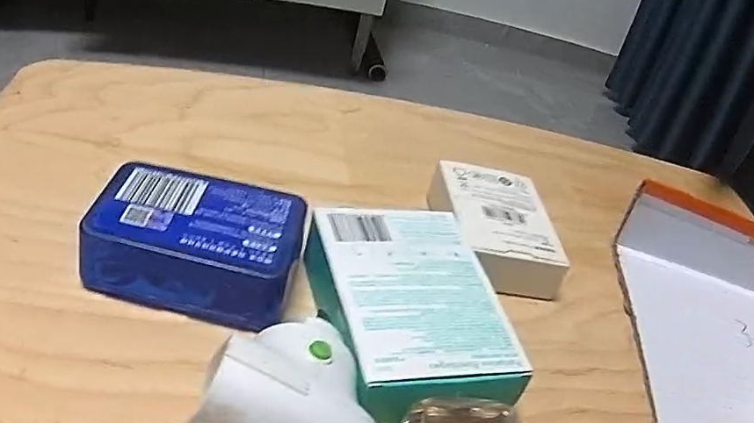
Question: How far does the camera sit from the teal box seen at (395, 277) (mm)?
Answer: That's 269 mm.

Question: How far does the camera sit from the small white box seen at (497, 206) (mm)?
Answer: That's 331 mm.

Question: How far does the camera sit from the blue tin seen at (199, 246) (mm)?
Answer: That's 264 mm.

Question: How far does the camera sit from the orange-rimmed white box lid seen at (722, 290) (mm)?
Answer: That's 358 mm.

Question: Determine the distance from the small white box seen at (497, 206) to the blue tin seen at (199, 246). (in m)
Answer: Roughly 0.163 m.

